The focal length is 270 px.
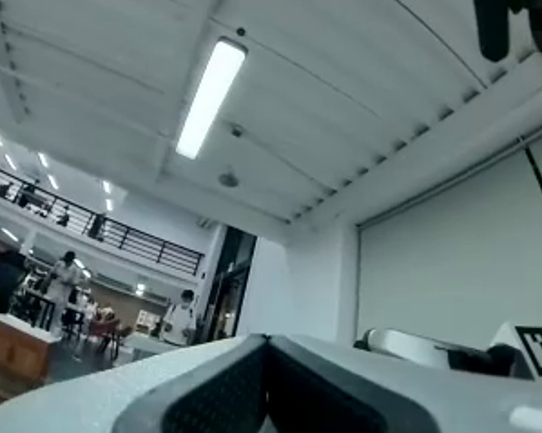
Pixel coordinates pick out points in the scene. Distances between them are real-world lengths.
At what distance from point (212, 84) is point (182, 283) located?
515.8 cm

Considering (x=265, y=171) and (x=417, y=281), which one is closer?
(x=417, y=281)

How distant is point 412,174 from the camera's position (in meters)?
2.061

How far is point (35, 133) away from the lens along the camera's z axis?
2.534 metres

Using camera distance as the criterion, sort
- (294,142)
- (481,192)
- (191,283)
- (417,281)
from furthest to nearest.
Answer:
(191,283), (294,142), (417,281), (481,192)

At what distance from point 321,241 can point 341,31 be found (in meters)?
2.135

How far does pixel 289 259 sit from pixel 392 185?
1738 mm

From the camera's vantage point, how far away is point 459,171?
1882 millimetres

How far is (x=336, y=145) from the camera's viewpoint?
2316 mm

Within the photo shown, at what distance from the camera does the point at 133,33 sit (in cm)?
159.2

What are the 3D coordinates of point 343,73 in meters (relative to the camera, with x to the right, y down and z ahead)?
(0.501, -0.973, 1.688)

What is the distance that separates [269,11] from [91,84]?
70.09 inches

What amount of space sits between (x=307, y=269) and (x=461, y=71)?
7.911 feet

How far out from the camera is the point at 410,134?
80.69 inches

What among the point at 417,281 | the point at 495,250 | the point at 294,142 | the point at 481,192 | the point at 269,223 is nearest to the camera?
the point at 495,250

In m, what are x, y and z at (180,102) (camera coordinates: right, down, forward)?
(-0.703, -0.885, 1.944)

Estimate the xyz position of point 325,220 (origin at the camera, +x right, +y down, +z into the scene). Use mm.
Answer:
(606, 42, 3013)

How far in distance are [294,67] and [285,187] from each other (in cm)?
146.9

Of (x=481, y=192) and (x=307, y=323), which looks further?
(x=307, y=323)

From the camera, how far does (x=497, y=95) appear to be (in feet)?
4.757

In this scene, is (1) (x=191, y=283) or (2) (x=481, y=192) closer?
(2) (x=481, y=192)

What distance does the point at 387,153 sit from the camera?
2.280m

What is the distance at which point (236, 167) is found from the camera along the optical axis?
2833mm
